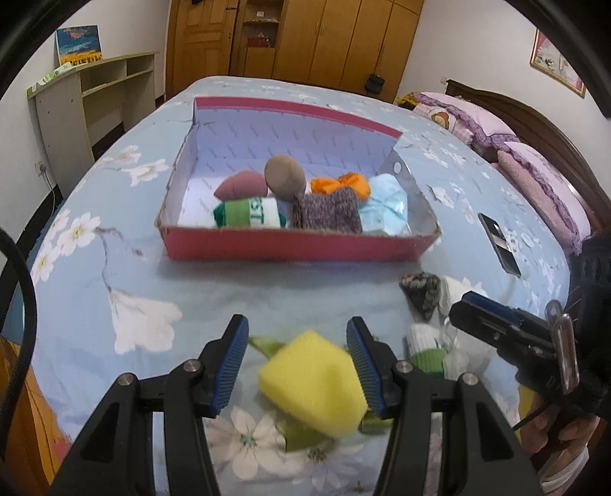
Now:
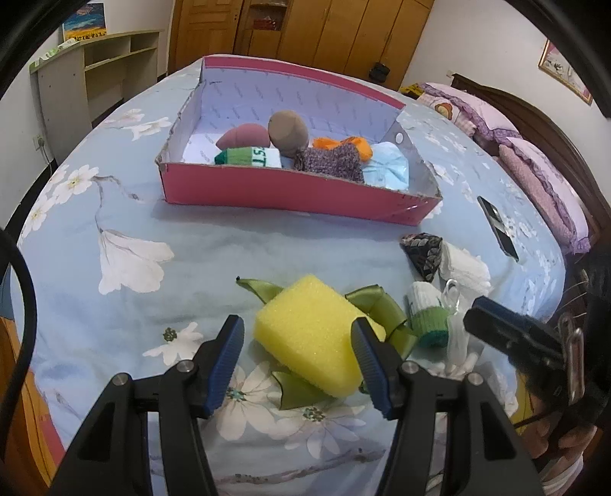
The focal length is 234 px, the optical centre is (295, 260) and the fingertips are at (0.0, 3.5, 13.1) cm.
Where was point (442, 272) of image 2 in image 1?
[441, 308]
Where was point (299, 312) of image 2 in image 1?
[300, 364]
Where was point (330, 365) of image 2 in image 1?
[329, 407]
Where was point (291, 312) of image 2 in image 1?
[293, 364]
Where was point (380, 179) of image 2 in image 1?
[379, 221]
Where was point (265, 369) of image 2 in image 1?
[272, 417]
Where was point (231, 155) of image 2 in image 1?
[229, 212]
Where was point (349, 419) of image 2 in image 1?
[348, 458]
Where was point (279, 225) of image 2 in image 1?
[280, 278]
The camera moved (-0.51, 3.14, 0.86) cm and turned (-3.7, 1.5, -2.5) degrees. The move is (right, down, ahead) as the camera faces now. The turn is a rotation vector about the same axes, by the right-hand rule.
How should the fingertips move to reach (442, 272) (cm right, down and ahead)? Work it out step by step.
Match in image 1: (441, 308)
Lens distortion: too large to triangulate
Depth by eye ≈ 21.4 cm
Right of the camera ≈ 15.6 cm
Down from the camera ≈ 1.3 cm
Offset = (right, down, depth) - fingertips = (15.6, 1.3, 21.4) - (0.0, 3.5, 13.1) = (15.6, -2.2, 8.3) cm
Between the fingers? no
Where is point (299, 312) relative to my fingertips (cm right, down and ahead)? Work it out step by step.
Match in image 1: (300, 364)
Lens distortion: too large to triangulate
Depth by eye ≈ 12.6 cm
Right of the camera = (x - centre x) × depth / focal length = (299 - 295) × 12.6 / 234 = 0.2 cm
Down from the camera = (y - centre y) × depth / focal length = (312 - 260) × 12.6 / 234 = 2.8 cm
Offset = (right, down, depth) - fingertips = (0.2, 2.8, 12.6) - (0.0, 3.5, 13.1) = (0.2, -0.7, -0.5) cm
Between the fingers? yes
